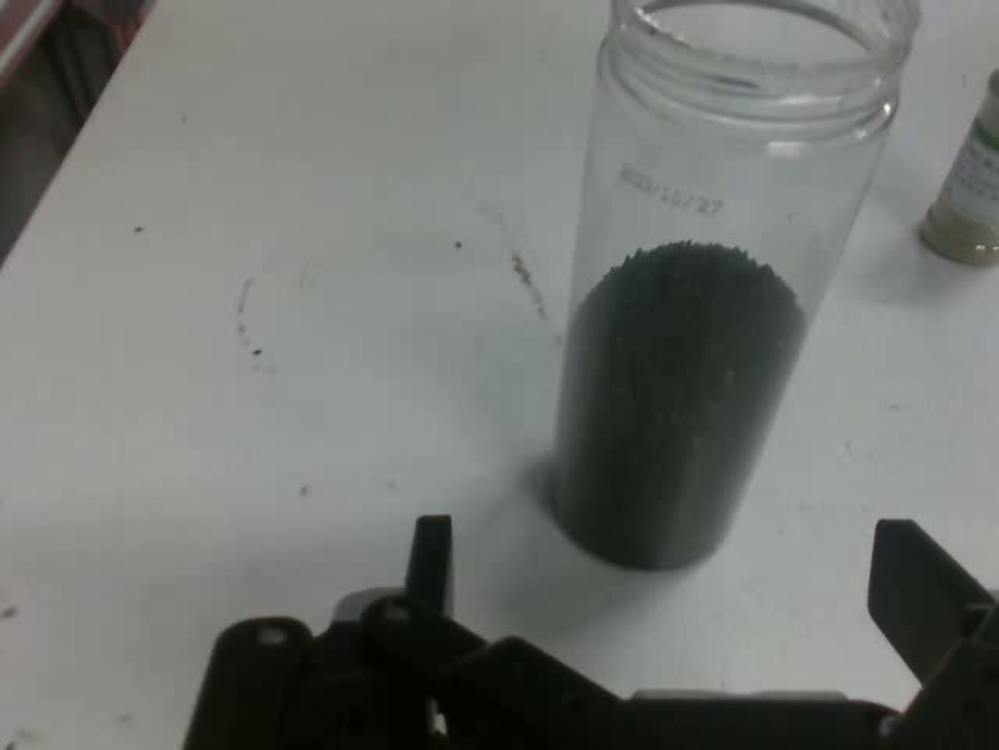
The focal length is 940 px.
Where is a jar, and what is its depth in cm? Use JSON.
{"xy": [709, 299], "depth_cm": 21.7}
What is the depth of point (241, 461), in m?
0.330
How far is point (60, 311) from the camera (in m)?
0.377
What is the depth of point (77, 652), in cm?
28.3
